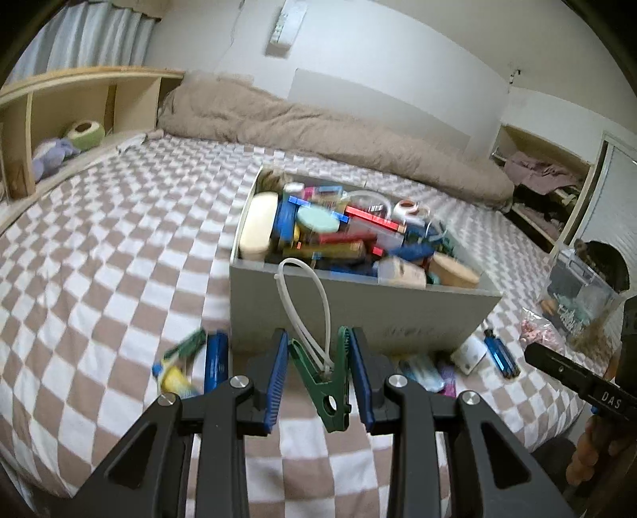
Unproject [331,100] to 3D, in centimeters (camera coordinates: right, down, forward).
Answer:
(7.9, -91.0, 105.3)

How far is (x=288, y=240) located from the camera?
0.215m

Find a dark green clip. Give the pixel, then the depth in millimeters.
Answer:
(327, 383), 107 millimeters

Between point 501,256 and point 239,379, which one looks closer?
point 239,379

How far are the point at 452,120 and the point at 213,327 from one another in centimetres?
166.4

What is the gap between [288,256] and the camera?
0.714 ft

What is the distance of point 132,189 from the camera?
0.400m

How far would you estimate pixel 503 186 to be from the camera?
103.8 cm

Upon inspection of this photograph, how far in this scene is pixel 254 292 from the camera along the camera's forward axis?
0.602 ft

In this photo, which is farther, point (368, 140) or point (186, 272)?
point (368, 140)

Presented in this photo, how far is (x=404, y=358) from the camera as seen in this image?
0.850 ft

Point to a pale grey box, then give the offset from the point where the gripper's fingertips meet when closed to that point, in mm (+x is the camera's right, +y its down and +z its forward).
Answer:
(358, 307), offset (37, -6, 75)

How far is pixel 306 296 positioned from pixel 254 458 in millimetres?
139

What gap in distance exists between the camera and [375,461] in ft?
0.524

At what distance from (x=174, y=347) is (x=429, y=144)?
4.361 feet

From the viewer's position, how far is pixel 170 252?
0.307m

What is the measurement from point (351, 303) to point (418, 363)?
130 mm

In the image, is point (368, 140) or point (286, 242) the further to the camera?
point (368, 140)

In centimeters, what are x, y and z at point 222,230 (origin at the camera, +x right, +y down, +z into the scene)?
(-15.9, -7.2, 39.2)

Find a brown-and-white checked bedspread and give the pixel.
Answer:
(100, 247)
